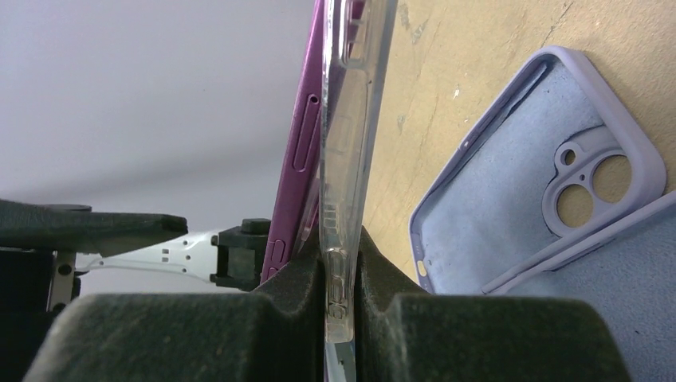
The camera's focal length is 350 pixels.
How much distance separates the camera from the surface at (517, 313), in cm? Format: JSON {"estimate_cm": 3.3}
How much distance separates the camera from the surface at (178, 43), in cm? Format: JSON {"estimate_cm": 55.6}
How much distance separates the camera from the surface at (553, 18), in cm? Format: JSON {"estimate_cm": 14.5}
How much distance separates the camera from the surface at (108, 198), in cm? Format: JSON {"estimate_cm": 67.2}
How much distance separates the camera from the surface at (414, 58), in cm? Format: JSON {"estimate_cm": 27.6}
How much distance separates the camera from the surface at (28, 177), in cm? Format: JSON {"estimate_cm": 61.7}
